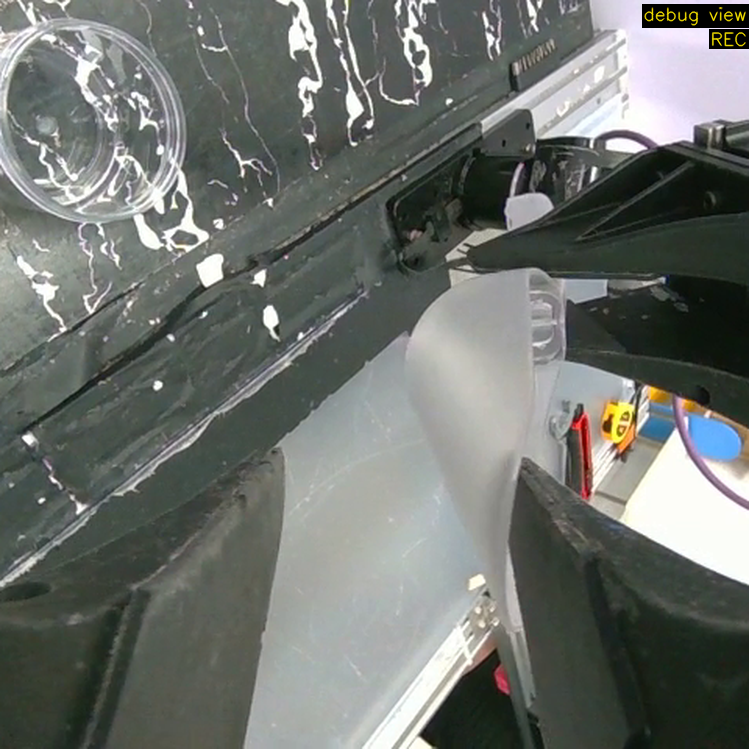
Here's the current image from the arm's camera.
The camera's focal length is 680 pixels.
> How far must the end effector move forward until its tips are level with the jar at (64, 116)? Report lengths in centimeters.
23.1 centimeters
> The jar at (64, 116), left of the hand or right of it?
left
